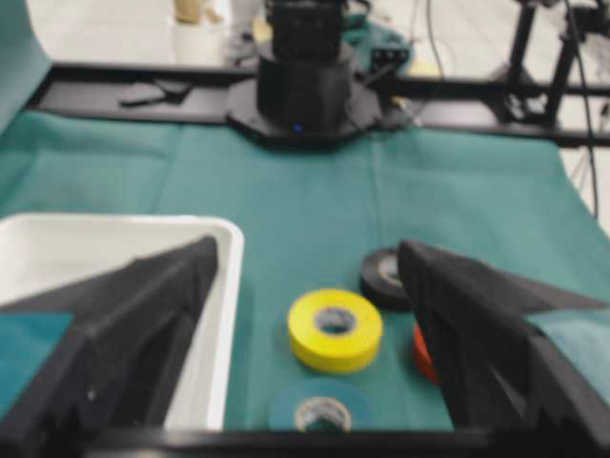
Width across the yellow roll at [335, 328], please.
About 7.3 cm.
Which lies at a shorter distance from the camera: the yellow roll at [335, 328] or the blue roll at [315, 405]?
The blue roll.
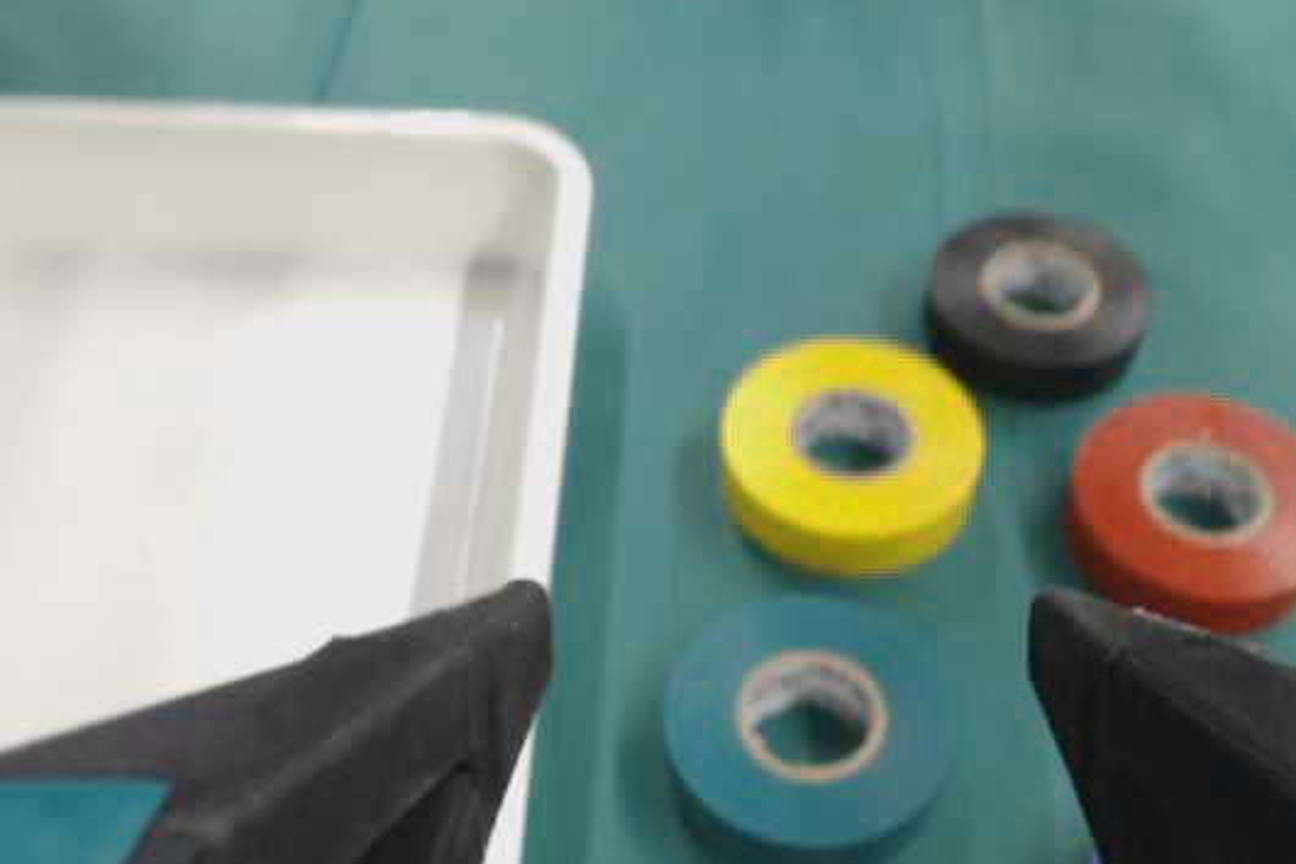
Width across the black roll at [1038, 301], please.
About 6.7 cm.
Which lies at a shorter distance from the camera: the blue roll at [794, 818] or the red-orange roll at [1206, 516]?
The blue roll.
